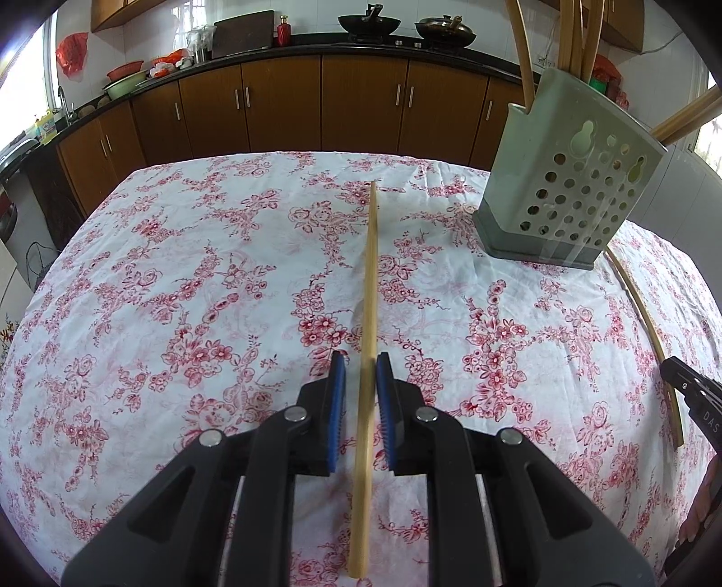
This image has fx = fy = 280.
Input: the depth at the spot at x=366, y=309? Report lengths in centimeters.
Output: 14.4 centimeters
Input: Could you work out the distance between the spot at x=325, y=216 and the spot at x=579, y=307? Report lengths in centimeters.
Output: 20.5 centimeters
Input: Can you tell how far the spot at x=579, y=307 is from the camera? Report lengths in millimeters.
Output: 159 millimeters
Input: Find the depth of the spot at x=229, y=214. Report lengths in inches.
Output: 7.8 inches
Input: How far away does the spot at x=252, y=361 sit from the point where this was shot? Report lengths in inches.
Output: 4.9 inches
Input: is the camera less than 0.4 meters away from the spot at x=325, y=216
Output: Yes
